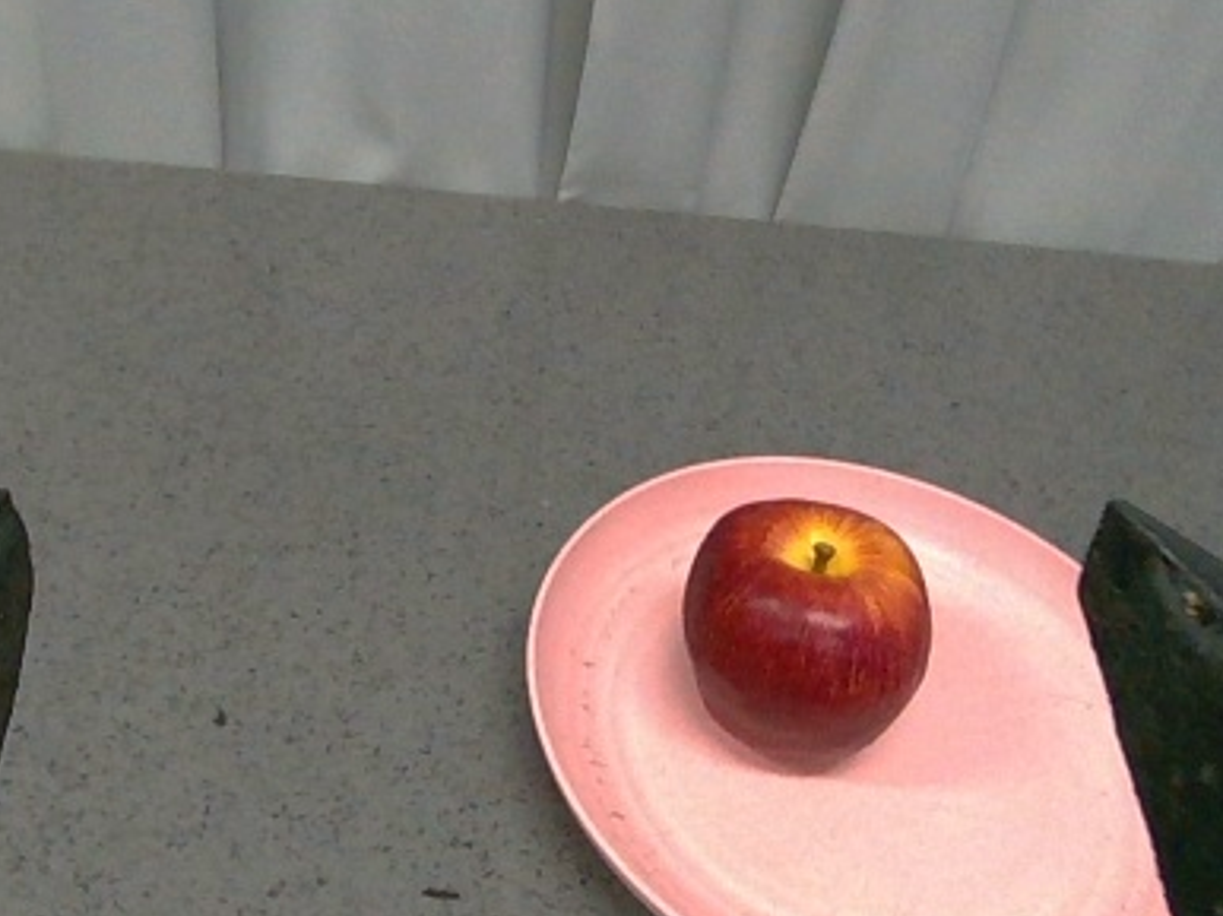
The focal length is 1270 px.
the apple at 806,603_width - 7.4 cm
